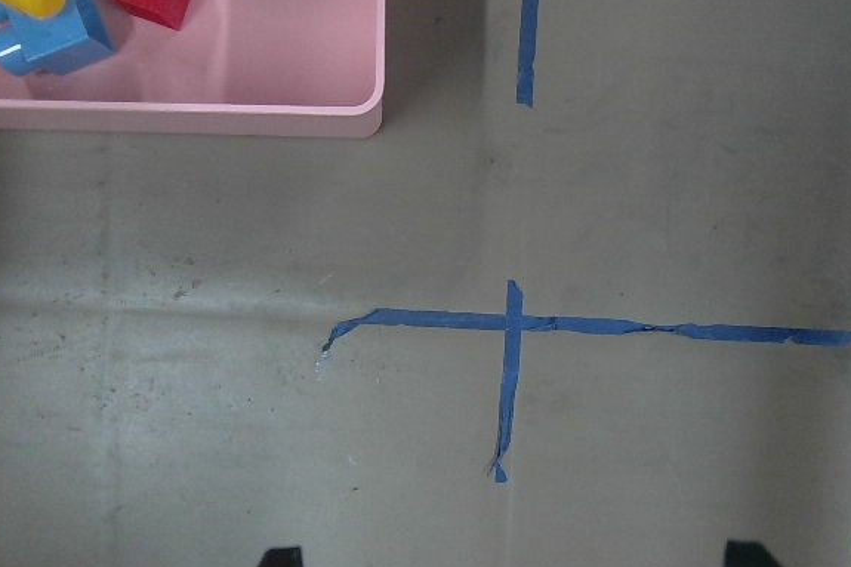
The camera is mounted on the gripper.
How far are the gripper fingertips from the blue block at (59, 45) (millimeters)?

That's about 375 millimeters.

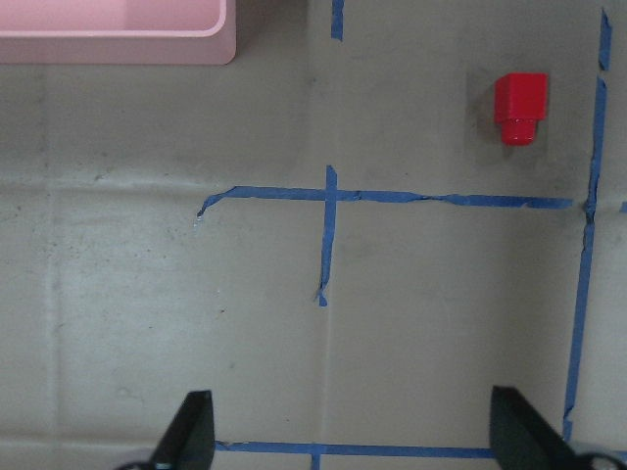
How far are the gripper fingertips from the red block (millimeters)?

That's about 315 millimeters.

